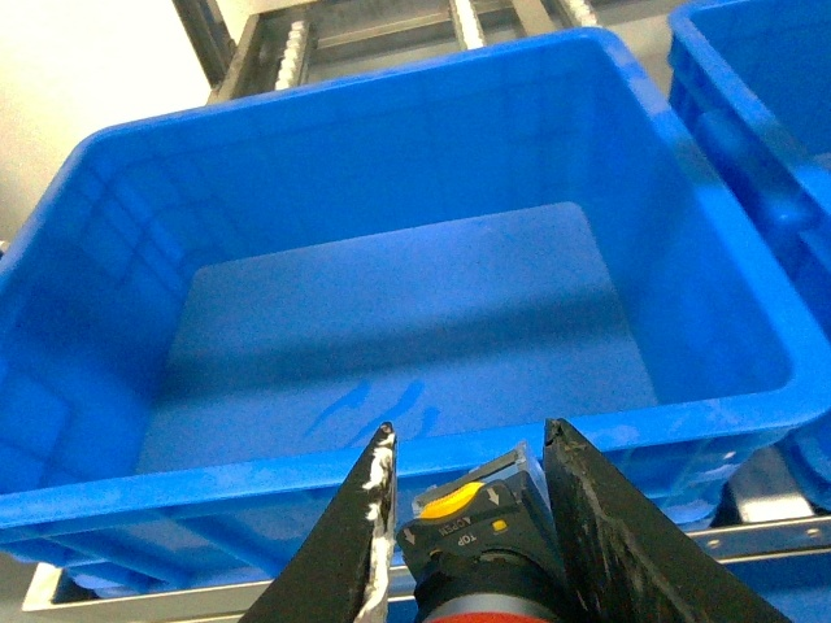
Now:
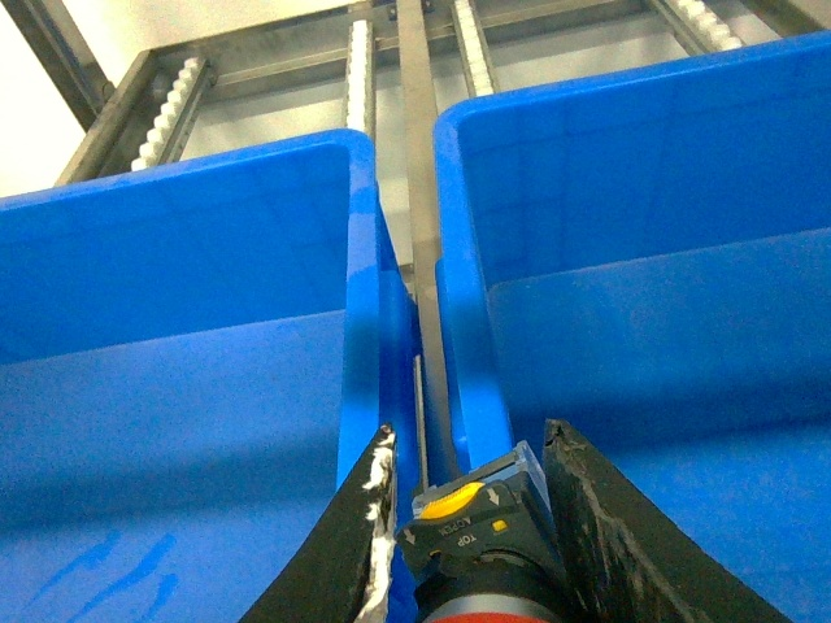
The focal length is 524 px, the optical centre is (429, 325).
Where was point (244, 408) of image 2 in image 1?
[459, 284]
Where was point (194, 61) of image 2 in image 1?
[300, 24]
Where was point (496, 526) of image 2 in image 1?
moved
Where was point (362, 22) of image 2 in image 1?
out of view
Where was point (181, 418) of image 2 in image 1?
[400, 295]
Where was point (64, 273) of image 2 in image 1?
[308, 164]
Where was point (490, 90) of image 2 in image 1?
hidden
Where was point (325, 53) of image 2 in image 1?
[422, 18]
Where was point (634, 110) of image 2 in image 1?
out of view
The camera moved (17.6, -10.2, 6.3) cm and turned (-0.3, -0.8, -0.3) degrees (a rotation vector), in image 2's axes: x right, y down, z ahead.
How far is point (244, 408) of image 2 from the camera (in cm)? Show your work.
Match in image 1: (459, 284)
Lens distortion: small
Without the rotation = (459, 284) rotated by (0.3, 0.8, 0.3) degrees = (467, 281)
Disparity in x = 467 − 244 = 223 px
Pixels from centre = 467 − 429 = 38 px
Depth = (focal length × move right − pixels from centre × move ahead) / disparity = (524 × 17.6 − 38 × 6.3) / 223 = (9222.4 − 239.4) / 223 = 8983 / 223 = 40.3 cm
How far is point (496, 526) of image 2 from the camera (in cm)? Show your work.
Match in image 1: it moved, so can't triangulate
Depth ≈ 8.8 cm
